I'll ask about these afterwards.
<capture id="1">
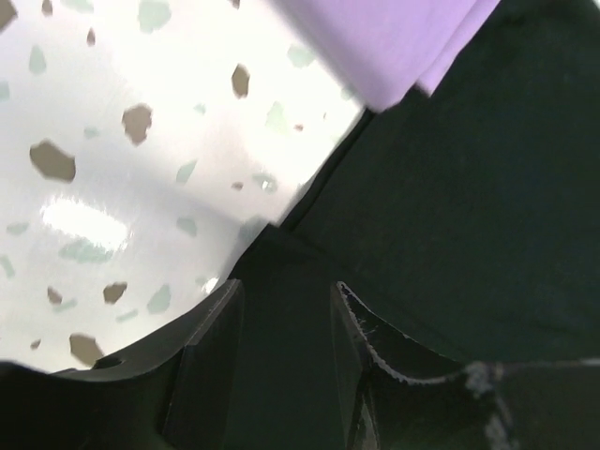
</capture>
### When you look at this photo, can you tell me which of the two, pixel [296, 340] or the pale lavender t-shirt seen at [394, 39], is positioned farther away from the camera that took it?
Pixel [296, 340].

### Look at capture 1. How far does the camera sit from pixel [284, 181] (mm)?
186 millimetres.

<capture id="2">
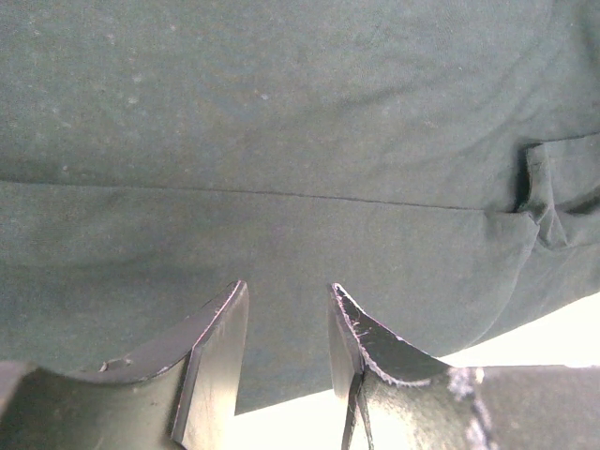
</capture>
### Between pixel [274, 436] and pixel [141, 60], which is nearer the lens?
Pixel [141, 60].

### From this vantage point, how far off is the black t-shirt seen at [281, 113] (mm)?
200 millimetres.

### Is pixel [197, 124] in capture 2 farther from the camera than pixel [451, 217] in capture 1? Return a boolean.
False

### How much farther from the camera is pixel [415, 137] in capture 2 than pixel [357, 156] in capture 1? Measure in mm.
58 millimetres.

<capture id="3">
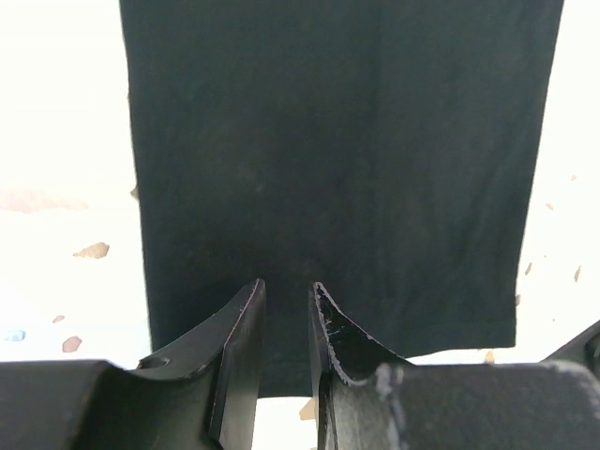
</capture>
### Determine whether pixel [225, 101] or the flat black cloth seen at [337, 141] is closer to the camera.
Pixel [225, 101].

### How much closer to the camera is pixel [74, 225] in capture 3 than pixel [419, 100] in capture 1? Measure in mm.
55 millimetres.

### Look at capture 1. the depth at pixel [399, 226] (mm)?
209 millimetres.

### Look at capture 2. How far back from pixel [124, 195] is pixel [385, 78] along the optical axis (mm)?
56 millimetres.

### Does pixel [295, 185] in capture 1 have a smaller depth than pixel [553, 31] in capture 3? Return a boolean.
True

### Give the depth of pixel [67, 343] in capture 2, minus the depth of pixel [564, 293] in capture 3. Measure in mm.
-124 millimetres.

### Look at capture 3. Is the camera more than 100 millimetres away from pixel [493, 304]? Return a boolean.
True

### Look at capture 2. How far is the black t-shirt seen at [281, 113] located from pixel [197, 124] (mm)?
46 millimetres.

